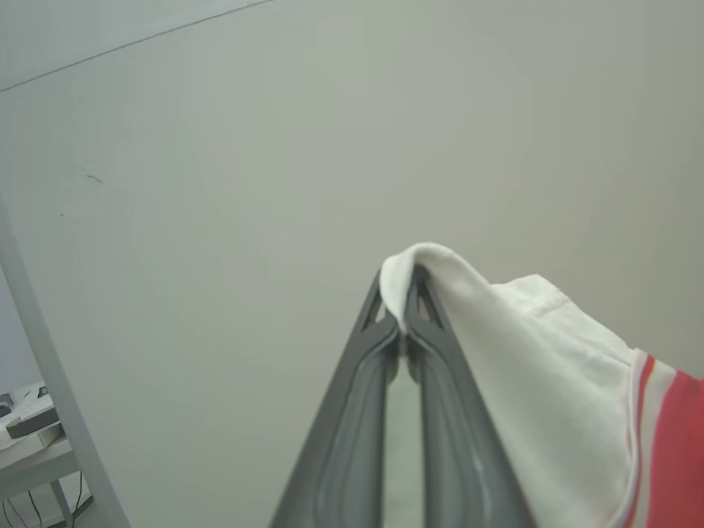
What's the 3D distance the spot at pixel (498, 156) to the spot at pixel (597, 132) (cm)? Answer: 13.3 centimetres
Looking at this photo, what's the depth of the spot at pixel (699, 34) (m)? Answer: 0.394 metres
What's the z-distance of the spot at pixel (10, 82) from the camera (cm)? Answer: 43.4 centimetres
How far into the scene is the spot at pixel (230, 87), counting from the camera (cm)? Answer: 41.6 centimetres
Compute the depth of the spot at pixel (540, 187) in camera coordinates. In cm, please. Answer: 42.6 centimetres
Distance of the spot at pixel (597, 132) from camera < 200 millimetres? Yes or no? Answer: no
